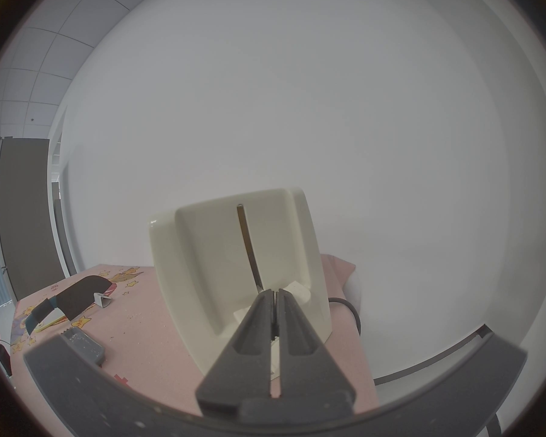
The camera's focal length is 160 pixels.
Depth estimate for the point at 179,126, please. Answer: roughly 37.6 centimeters
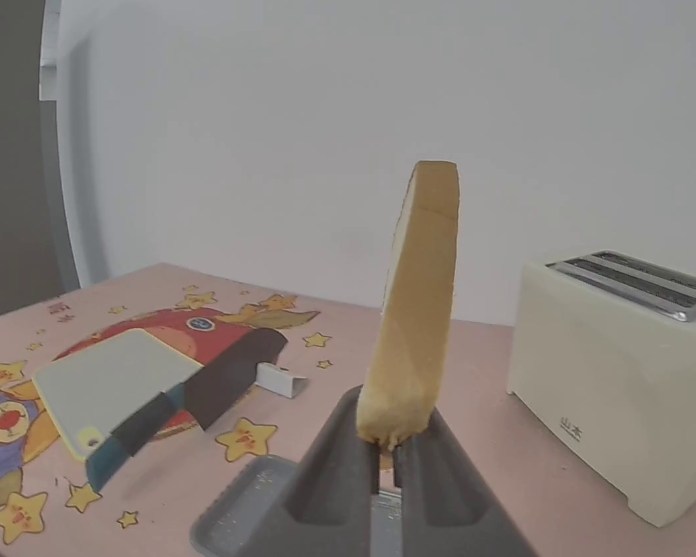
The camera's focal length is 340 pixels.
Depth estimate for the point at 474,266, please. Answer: roughly 49.3 centimeters
